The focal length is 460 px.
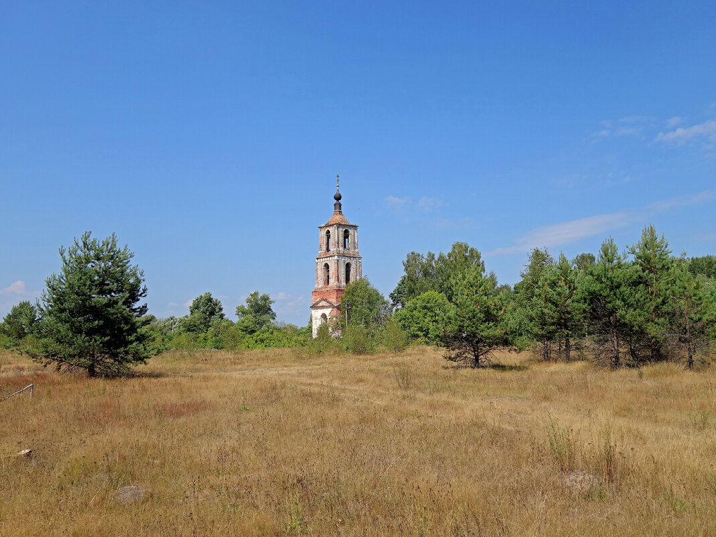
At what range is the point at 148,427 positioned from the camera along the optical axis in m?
11.0

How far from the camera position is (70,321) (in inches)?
731

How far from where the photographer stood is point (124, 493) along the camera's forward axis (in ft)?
22.1

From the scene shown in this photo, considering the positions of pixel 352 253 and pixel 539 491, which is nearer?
pixel 539 491

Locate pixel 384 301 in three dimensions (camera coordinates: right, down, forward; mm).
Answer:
(3750, 4780, 65300)

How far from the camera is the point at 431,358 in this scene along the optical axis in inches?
1318

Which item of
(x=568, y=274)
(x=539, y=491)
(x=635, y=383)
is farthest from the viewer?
(x=568, y=274)

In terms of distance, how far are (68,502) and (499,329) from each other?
2031 cm

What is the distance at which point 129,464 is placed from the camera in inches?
320

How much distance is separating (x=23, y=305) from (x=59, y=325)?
1354 inches

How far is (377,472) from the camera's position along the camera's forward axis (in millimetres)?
7364

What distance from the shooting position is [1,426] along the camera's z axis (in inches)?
433

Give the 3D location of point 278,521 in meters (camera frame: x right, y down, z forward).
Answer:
(-0.98, 3.14, 5.68)

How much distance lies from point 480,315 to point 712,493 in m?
17.5

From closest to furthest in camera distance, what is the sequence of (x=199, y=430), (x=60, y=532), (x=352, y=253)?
(x=60, y=532), (x=199, y=430), (x=352, y=253)

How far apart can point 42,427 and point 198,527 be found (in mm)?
7974

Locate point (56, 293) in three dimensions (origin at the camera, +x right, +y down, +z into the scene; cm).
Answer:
(-1235, 101, 1876)

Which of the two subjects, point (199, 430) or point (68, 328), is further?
point (68, 328)

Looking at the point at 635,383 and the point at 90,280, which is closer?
the point at 635,383

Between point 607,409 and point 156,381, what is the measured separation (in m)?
16.7

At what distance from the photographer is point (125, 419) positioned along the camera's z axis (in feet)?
38.7

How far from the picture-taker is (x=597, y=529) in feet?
16.5

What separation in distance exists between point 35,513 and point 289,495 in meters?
3.21
